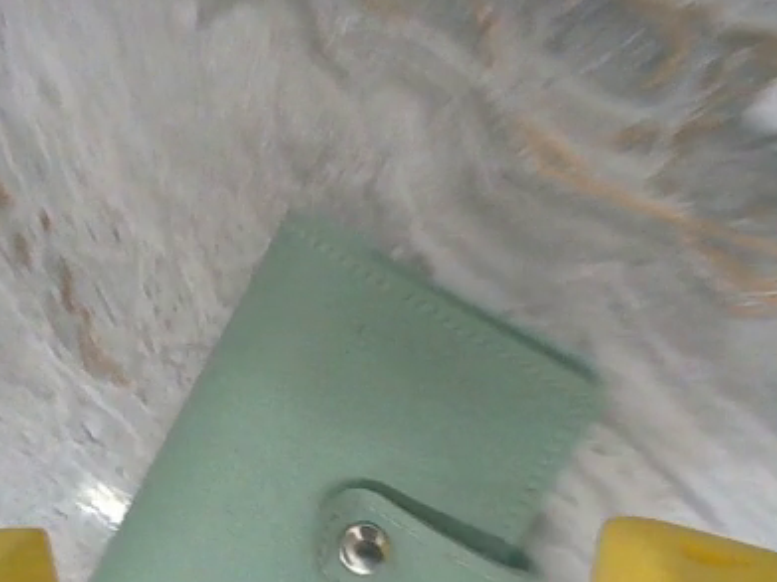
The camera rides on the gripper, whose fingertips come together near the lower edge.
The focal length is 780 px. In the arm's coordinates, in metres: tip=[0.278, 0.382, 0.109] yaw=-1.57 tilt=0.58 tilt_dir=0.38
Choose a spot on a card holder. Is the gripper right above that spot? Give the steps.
Card holder: pixel (310, 489)
Where the gripper would land: (398, 473)
Error right in the image ≈ -0.018 m
Error up in the image ≈ -0.003 m
Image right, in the arm's axes = (cos(yaw), sin(yaw)) = (cos(-1.57), sin(-1.57)) = (0.001, -1.000)
Image up, in the arm's axes = (-sin(yaw), cos(yaw)) = (1.000, 0.001)
Move = error right * image right + error up * image up = -0.018 * (0.001, -1.000) + (-0.003) * (1.000, 0.001) = (-0.003, 0.018) m
Target = tip + move = (0.278, 0.382) + (-0.003, 0.018) = (0.275, 0.400) m
Distance to move = sqrt((-0.003)^2 + 0.018^2) = 0.018 m
Lined up (within 0.02 m)? 0.018 < 0.02, so yes
